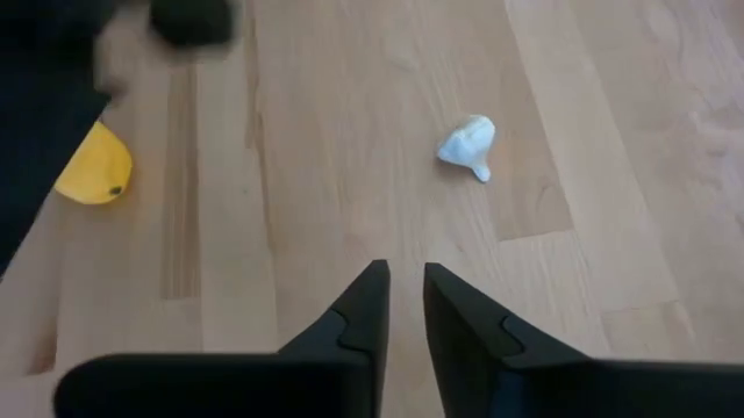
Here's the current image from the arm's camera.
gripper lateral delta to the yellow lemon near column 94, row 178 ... left: 18 cm
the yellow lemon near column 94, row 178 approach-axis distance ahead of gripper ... 12 cm
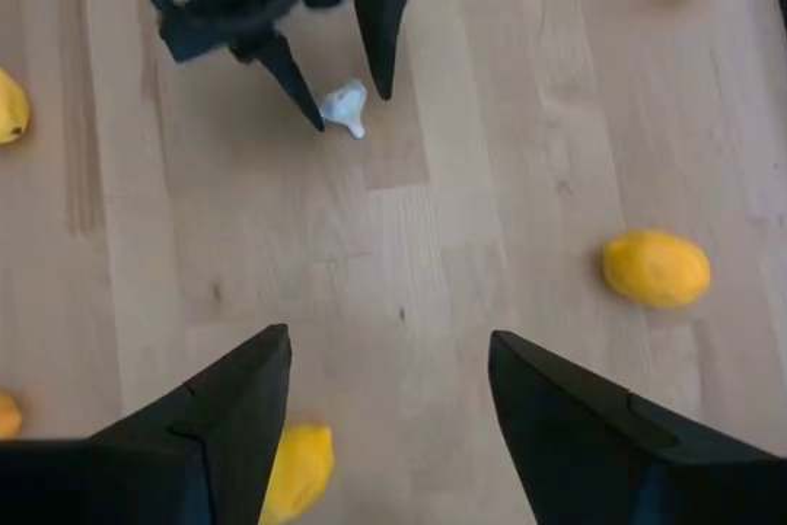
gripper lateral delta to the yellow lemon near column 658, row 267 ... right: 18 cm
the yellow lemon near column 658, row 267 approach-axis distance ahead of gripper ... 18 cm
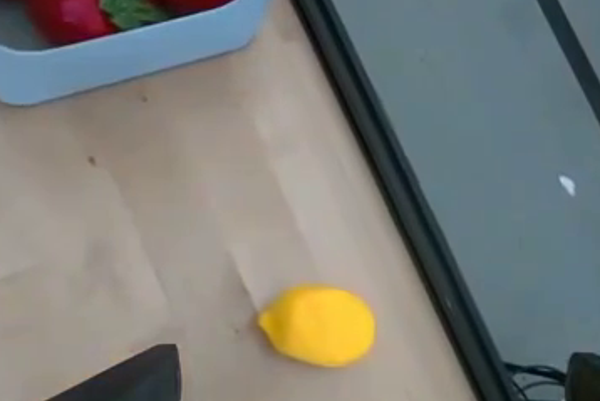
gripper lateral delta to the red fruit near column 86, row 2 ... left: 14 cm
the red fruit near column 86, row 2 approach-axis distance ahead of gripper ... 23 cm
